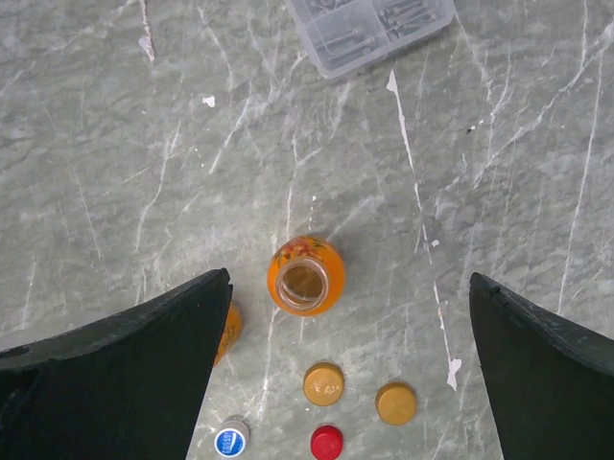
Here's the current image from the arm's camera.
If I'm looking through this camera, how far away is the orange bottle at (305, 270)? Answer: 30.4 cm.
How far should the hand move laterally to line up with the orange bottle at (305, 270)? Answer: Left by 3.9 cm.
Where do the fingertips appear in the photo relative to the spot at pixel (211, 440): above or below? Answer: Above.
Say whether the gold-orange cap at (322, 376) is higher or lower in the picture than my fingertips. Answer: Lower.
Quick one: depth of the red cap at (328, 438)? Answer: 40.2 cm.
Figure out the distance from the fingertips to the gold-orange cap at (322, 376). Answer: 28.1 cm.
